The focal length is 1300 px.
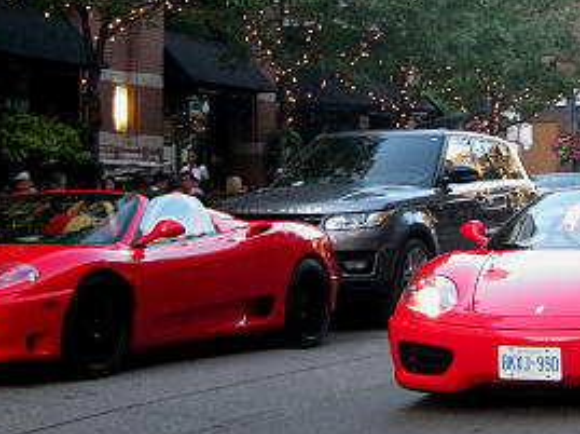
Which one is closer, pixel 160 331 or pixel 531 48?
pixel 160 331

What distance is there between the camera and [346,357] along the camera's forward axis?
10.4m

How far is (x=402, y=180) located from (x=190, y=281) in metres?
3.98

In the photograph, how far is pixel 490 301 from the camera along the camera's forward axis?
7144 millimetres

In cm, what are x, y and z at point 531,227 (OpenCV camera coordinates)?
(156, 7, 835)

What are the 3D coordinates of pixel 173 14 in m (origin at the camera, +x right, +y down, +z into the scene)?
(-2.17, -3.80, 24.51)

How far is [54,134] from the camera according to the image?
780 inches

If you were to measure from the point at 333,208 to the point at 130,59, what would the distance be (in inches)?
619

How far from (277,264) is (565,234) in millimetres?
3234

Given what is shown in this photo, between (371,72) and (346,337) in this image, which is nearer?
(346,337)

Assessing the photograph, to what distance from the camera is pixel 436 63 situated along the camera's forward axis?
1083 inches

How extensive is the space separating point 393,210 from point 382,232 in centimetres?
30

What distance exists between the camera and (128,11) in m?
19.1

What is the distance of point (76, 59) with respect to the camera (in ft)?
77.7

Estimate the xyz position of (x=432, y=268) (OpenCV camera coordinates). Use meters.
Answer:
(0.85, 0.31, 7.76)

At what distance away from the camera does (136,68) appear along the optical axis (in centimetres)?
2734

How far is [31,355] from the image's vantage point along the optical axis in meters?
8.72

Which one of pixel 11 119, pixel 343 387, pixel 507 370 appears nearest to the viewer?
pixel 507 370

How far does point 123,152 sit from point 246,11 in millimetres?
6142

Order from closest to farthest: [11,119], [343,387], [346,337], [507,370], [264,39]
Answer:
[507,370], [343,387], [346,337], [11,119], [264,39]

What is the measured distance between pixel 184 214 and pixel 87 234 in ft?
2.94

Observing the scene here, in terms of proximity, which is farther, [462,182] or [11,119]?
[11,119]

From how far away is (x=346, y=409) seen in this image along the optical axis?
7.77 m
